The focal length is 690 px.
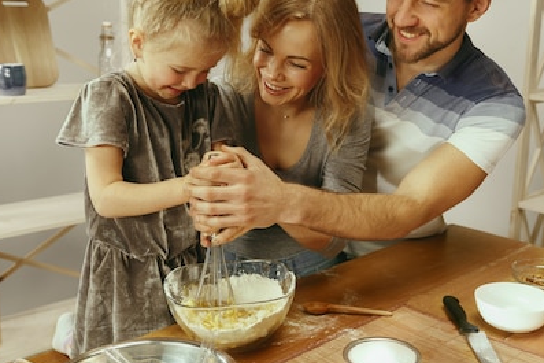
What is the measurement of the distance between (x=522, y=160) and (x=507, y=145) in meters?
1.08

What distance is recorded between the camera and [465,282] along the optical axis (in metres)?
1.44

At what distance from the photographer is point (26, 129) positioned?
2.58 meters

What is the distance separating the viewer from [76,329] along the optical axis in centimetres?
156

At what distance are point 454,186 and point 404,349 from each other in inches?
23.1

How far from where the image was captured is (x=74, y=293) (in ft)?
9.30

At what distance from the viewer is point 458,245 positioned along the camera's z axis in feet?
5.50

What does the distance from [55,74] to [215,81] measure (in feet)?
3.01

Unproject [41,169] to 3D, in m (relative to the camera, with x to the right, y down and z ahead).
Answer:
(-0.88, -0.05, 2.65)

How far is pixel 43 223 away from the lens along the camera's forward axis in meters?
2.28

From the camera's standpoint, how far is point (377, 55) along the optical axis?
1.83 meters

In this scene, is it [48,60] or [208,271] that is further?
[48,60]

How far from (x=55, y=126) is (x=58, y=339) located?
1183 mm

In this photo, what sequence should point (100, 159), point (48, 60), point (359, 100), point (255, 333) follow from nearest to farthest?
point (255, 333), point (100, 159), point (359, 100), point (48, 60)

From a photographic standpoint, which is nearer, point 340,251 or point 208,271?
point 208,271

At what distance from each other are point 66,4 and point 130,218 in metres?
1.41

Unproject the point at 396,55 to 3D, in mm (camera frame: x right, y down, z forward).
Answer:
(334, -338, 1811)

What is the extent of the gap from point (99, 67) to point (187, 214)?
1.18m

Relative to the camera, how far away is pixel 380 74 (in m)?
1.83

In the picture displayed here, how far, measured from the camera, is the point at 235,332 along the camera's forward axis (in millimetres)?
1099

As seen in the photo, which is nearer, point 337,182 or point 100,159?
point 100,159

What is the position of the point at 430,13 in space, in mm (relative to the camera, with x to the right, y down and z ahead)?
(394, -418, 1669)

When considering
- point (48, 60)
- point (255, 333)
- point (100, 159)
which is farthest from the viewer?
point (48, 60)
